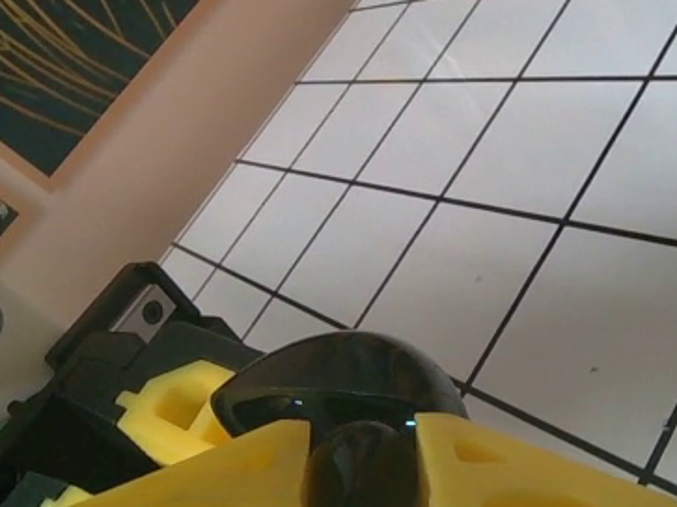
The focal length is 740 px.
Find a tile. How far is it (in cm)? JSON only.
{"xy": [597, 351], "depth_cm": 32.2}
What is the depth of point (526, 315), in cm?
36.1
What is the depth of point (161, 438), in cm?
13.9
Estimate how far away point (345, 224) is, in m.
0.521
